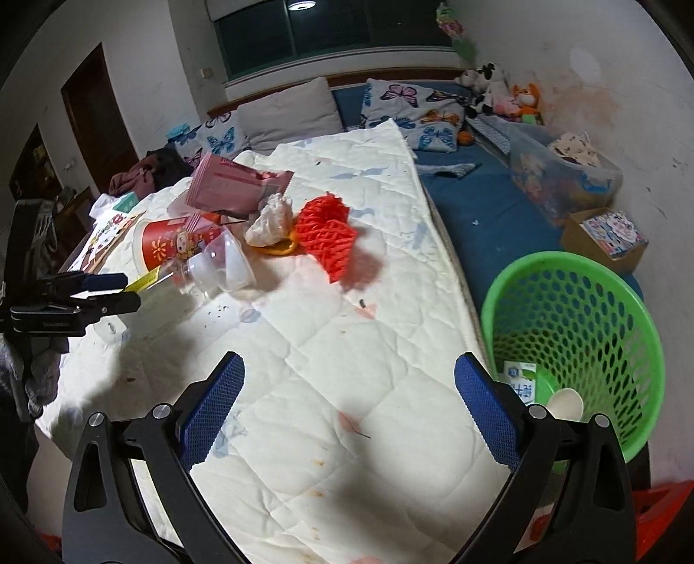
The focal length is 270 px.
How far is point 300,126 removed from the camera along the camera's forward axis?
1.334 m

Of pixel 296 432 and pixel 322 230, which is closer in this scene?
pixel 296 432

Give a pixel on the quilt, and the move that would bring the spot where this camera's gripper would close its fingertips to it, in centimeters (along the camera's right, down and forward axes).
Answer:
[347, 304], offset (-0.2, -1.6, 9.9)

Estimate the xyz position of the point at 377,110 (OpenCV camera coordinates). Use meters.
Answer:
(0.157, -0.947, 1.279)

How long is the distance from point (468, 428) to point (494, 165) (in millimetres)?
1248

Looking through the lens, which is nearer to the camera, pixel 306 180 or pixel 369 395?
pixel 369 395

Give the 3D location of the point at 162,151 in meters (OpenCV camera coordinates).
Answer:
(-1.338, -0.922, 1.411)

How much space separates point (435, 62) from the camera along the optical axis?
5.170ft

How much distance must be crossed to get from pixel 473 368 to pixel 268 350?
0.164 metres

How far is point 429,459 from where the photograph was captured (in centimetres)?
13.2

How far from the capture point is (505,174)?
949mm

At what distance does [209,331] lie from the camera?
22.9 centimetres

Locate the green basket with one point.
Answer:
(577, 343)

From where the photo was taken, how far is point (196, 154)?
143.4cm

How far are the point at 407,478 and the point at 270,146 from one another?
1.667m

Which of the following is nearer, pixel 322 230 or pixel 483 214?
pixel 322 230

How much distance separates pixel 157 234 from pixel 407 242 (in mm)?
281

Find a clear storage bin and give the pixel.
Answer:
(564, 174)

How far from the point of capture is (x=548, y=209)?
0.683 m

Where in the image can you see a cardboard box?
(607, 234)

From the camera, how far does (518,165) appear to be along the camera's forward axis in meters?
0.805
